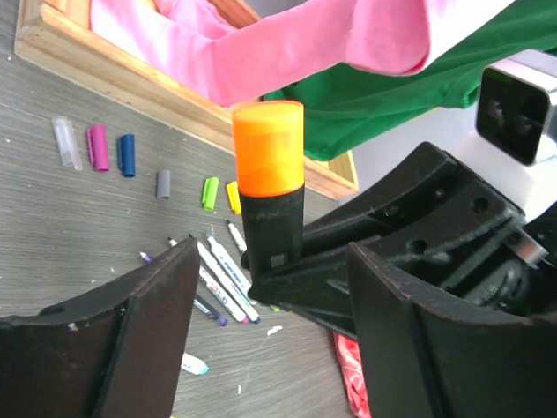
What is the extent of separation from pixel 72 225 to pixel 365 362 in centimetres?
24.6

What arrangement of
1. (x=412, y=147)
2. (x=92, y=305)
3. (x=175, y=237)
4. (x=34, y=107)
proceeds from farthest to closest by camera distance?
(x=412, y=147) > (x=175, y=237) > (x=34, y=107) > (x=92, y=305)

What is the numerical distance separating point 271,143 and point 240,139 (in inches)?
0.48

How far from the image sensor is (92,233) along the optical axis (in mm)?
280

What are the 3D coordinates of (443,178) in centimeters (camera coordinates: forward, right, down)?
(17.9, 8.6, -1.6)

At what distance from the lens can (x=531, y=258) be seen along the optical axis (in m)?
0.149

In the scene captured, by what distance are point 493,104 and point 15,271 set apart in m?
0.305

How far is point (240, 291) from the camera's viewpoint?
1.310 feet

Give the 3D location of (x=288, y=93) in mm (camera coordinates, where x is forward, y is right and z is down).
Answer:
(602, 18, -202)

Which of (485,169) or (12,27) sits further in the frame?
(12,27)

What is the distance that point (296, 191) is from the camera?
0.458 ft

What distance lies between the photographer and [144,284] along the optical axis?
93 millimetres

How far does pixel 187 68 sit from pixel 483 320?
0.410 m

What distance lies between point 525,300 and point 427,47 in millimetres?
154

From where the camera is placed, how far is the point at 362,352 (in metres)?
0.122

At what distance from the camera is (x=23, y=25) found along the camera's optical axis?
262 mm

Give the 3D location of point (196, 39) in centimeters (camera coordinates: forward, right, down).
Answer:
(41.2, -9.9, -20.4)

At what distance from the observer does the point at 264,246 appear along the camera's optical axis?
153mm

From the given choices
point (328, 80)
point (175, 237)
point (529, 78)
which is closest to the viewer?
point (529, 78)

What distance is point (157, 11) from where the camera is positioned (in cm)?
41.4

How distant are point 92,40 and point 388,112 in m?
0.352

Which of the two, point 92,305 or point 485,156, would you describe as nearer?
point 92,305
